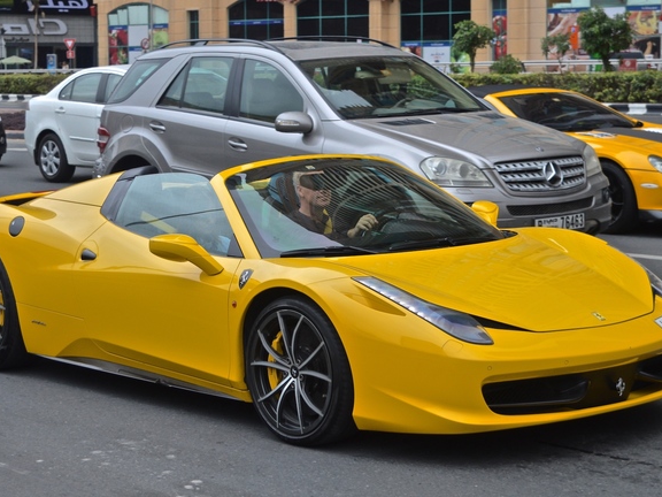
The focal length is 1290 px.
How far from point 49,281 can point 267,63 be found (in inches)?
160

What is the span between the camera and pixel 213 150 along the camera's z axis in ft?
33.0

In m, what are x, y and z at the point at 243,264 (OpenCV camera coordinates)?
(-0.38, 0.07, 5.54)

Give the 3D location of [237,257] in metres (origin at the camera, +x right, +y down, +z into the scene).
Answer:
(-0.41, 0.04, 5.63)

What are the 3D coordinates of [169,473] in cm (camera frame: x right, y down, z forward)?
(-62, 87, 495)

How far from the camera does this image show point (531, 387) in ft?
16.1

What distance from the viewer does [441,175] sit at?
8.92m

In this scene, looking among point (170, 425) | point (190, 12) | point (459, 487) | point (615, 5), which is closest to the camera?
point (459, 487)

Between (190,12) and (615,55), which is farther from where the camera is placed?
(190,12)

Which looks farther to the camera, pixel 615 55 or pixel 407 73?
pixel 615 55

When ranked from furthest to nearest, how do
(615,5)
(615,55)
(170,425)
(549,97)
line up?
(615,5)
(615,55)
(549,97)
(170,425)

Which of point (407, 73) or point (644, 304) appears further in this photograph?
point (407, 73)

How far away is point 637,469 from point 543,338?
60cm

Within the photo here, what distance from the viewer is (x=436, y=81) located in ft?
34.3

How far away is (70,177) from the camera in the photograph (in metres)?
17.3

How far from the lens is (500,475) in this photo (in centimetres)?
478

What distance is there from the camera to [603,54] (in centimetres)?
3298

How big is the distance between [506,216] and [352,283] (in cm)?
408

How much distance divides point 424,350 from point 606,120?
27.4 feet

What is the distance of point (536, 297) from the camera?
523cm

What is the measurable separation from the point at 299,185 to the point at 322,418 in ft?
4.31

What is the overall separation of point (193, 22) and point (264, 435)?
61.0 m

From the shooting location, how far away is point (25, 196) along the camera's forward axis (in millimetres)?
7280
